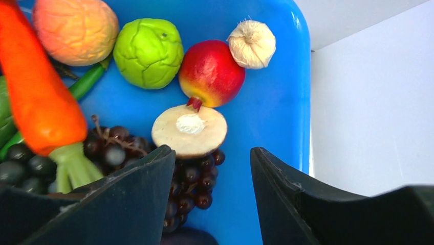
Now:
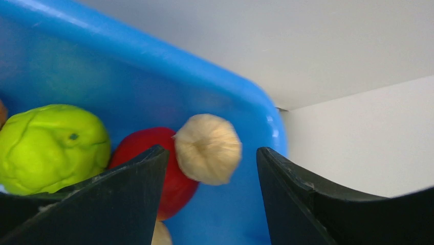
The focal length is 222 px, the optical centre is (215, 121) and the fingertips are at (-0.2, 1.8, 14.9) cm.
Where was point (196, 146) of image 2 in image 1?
[244, 39]
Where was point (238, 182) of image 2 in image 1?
[274, 67]
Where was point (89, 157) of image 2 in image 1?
[175, 49]
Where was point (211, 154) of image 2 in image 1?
[254, 42]
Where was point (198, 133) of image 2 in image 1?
[245, 29]
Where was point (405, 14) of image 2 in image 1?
out of view
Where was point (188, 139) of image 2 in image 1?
[238, 35]
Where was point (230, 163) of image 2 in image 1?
[268, 48]
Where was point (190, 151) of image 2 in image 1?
[240, 43]
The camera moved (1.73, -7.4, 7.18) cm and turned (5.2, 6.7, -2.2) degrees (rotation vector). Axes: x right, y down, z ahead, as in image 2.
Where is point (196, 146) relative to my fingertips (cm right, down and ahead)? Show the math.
In image 1: (244, 39)
Lens distortion: small
Corrected for the turn = (244, 39) rotated by (-5.2, -6.7, 2.2) degrees = (220, 62)
Shift in y = 62 - 146 = -84 px
Pixels from centre = 62 - 121 = -59 px
Depth = (focal length * move down - pixels from centre * move ahead) / shift = (222 * (-7.4) - (-59) * 7.18) / (-84) = (-1642.8 - (-423.62)) / (-84) = -1219.18 / (-84) = 14.5 cm
Right of the camera = (x - centre x) * depth / focal length = (196 - 215) * 14.5 / 222 = -1.2 cm
Down from the camera = (y - centre y) * depth / focal length = (146 - 121) * 14.5 / 222 = 1.6 cm
From the fingertips = (right, down, depth) - fingertips = (-1.2, 1.6, 14.5) - (-0.2, 1.8, 14.9) = (-1.0, -0.2, -0.4) cm
Between the fingers? yes
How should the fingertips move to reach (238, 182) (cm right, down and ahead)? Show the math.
In image 1: (274, 67)
Lens distortion: small
Corrected for the turn = (274, 67) rotated by (-5.2, -6.7, 2.2) degrees = (248, 91)
Shift in y = 91 - 182 = -91 px
Pixels from centre = 91 - 121 = -30 px
Depth = (focal length * move down - pixels from centre * move ahead) / shift = (222 * (-7.4) - (-30) * 7.18) / (-91) = (-1642.8 - (-215.4)) / (-91) = -1427.4 / (-91) = 15.7 cm
Right of the camera = (x - centre x) * depth / focal length = (238 - 215) * 15.7 / 222 = 1.6 cm
Down from the camera = (y - centre y) * depth / focal length = (182 - 121) * 15.7 / 222 = 4.3 cm
From the fingertips = (right, down, depth) - fingertips = (1.6, 4.3, 15.7) - (-0.2, 1.8, 14.9) = (1.8, 2.5, 0.8) cm
Between the fingers? no
